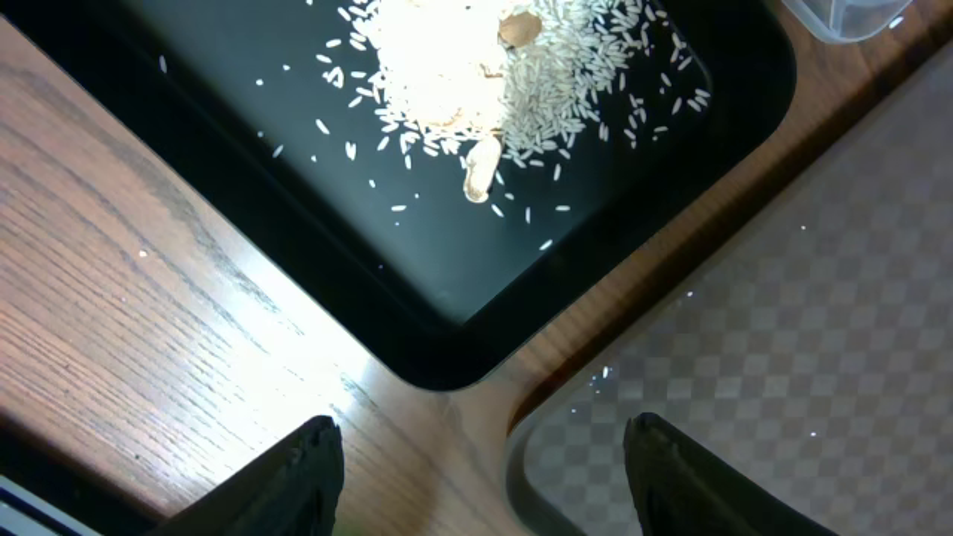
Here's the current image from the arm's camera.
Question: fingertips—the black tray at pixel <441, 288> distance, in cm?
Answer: 13.2 cm

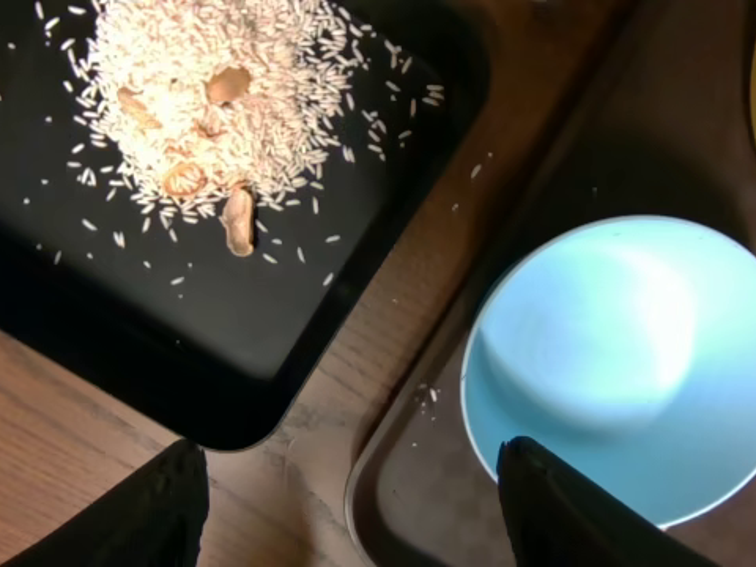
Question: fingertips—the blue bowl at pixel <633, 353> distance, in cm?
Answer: 18.2 cm

